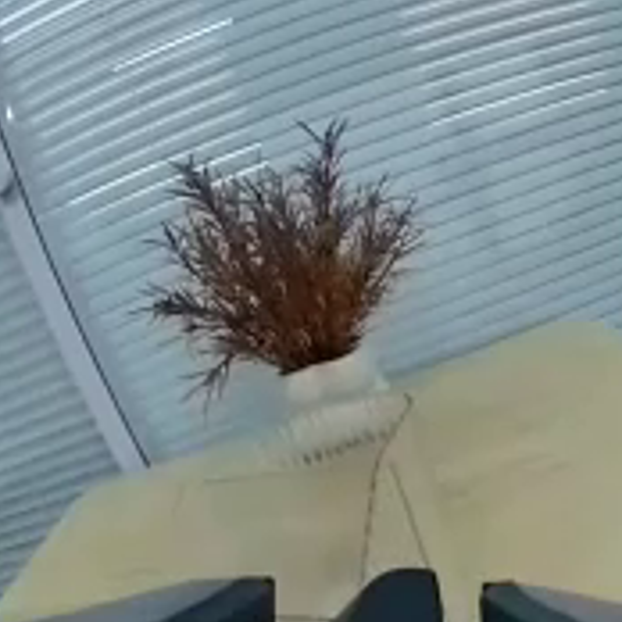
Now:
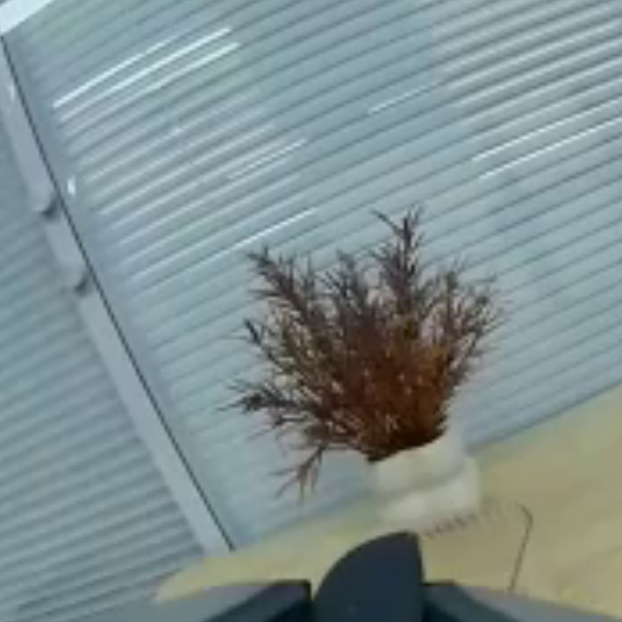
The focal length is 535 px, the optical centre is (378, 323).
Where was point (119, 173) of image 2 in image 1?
[58, 91]
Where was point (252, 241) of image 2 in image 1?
[183, 159]
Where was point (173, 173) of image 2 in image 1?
[117, 90]
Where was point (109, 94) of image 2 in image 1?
[56, 15]
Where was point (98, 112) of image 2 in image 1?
[43, 32]
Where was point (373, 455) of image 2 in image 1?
[284, 368]
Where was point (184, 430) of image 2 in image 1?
[103, 344]
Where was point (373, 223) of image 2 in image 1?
[313, 155]
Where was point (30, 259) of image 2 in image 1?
out of view
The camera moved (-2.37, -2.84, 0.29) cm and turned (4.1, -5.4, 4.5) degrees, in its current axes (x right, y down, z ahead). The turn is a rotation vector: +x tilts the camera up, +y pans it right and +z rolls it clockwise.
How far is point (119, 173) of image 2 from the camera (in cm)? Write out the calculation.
Same point in image 1: (58, 91)
Lens distortion: too large to triangulate
Depth ≈ 58.1 cm
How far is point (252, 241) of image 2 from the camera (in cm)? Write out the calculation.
Same point in image 1: (183, 159)
Lens distortion: too large to triangulate
Depth ≈ 59.2 cm
